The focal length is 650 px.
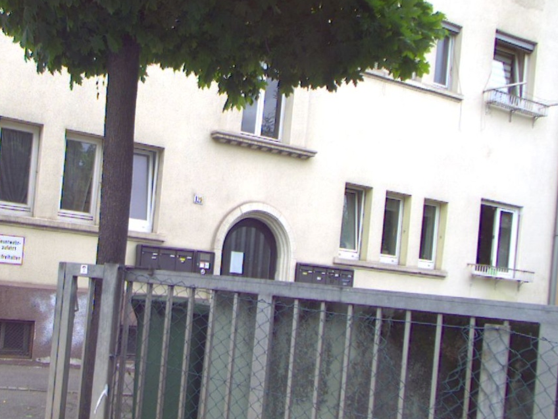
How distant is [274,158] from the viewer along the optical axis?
9.91 m

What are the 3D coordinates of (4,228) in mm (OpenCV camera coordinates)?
(-3334, 192, 7516)

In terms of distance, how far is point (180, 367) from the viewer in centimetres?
384

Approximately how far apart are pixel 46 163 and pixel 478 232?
789 cm

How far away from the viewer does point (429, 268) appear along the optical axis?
39.1ft

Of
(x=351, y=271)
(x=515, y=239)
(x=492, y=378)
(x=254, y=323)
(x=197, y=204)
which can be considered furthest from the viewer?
(x=515, y=239)

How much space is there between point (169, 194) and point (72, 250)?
158 cm

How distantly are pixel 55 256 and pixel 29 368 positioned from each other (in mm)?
1399

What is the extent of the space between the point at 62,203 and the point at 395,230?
592 centimetres

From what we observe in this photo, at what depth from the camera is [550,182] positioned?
44.8 feet

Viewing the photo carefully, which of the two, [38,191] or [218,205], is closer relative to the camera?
[38,191]

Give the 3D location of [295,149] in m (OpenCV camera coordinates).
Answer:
(0.21, -0.84, 9.95)

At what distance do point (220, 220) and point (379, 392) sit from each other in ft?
20.4

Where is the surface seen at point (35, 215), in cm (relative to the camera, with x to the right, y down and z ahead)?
(-304, 5, 780)

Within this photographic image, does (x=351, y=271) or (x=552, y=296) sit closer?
(x=351, y=271)

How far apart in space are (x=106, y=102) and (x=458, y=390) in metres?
2.56

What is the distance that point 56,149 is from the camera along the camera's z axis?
313 inches

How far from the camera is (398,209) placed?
11.7 meters

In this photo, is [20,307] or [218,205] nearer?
[20,307]

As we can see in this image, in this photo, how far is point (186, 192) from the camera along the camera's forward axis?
9.03m

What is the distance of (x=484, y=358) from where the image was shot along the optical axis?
3227 millimetres

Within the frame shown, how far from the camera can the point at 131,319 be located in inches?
145

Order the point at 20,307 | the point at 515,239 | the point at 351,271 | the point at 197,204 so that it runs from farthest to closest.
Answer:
the point at 515,239, the point at 351,271, the point at 197,204, the point at 20,307
